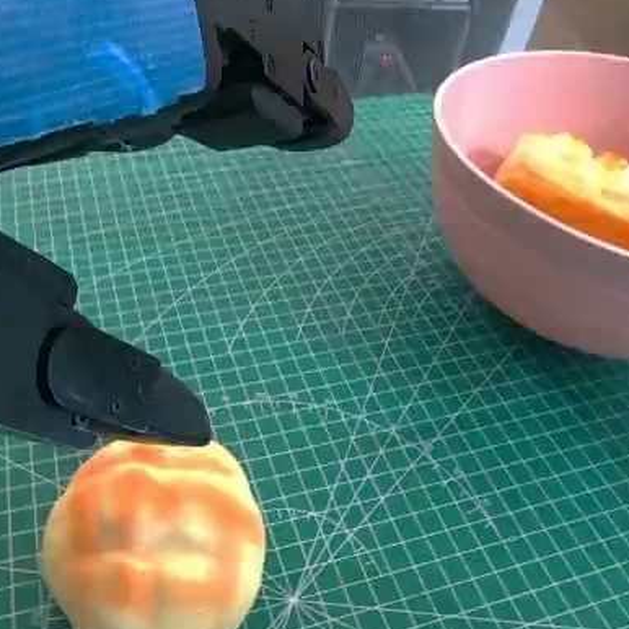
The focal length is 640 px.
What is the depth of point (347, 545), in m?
0.24
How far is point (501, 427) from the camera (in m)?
0.28
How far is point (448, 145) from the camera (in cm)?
27.1
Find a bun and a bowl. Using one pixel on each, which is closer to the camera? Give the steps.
Bun: pixel (153, 546), depth ≈ 18.3 cm
Bowl: pixel (582, 292), depth ≈ 24.8 cm
Compare the depths: 18.3 < 24.8
Closer: bun
